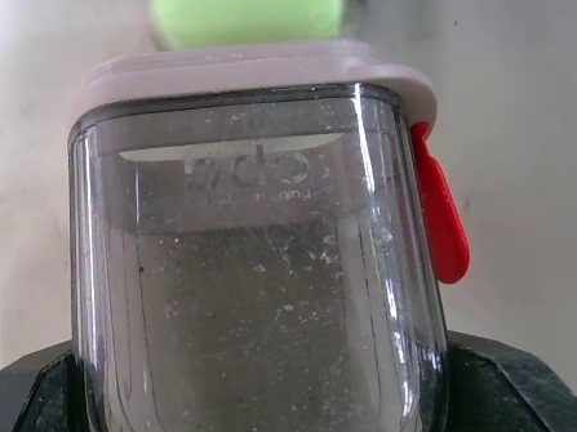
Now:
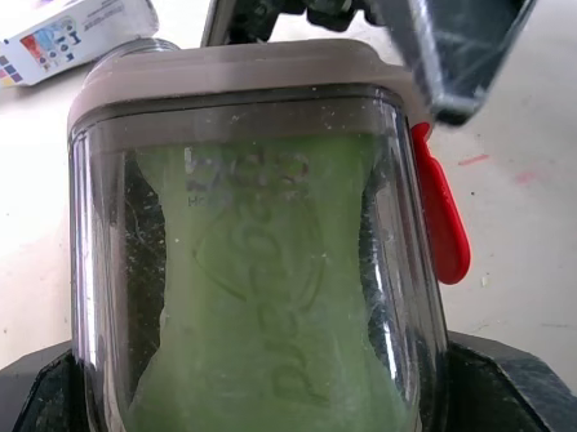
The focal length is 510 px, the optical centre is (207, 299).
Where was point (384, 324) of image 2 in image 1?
moved
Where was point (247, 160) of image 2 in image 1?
moved
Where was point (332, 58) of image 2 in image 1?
moved
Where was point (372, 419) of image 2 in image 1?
moved
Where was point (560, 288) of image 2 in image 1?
out of view
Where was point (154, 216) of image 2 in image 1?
moved
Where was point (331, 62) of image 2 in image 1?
moved
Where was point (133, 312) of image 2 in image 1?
moved
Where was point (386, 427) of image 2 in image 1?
moved
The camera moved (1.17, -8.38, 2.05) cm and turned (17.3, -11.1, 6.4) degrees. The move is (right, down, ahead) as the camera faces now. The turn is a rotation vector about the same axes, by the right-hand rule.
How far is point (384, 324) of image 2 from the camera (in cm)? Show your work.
In image 1: it moved, so can't triangulate
Depth by eye ≈ 8.2 cm
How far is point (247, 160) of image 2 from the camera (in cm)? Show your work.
In image 1: it moved, so can't triangulate
Depth by eye ≈ 8.4 cm
